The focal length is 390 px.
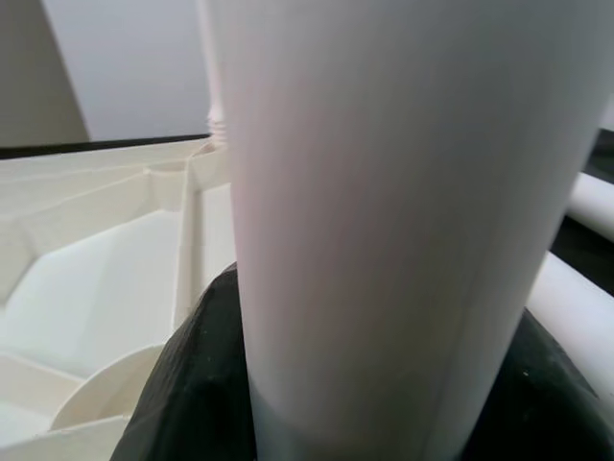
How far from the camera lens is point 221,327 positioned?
6.2cm

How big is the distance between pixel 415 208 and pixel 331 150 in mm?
13

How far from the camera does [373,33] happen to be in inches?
1.68

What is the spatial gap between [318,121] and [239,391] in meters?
0.04

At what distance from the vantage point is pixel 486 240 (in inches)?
2.01

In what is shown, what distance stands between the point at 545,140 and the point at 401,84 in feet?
0.06

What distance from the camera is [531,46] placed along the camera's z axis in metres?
0.04

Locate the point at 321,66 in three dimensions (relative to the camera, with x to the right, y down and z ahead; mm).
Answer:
(2, -19, 46)

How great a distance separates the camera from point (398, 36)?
0.04 m

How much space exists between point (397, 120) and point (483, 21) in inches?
0.51

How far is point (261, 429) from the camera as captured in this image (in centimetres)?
6.0

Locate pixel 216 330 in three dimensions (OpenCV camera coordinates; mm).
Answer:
(-15, 17, 62)

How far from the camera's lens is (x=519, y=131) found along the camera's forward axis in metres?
0.04

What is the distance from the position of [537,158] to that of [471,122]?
1.1 centimetres

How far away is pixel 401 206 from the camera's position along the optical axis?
49 millimetres

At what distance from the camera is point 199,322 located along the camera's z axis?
0.06 meters

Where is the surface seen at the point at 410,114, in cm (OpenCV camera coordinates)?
(1.2, -1.3, 4.5)
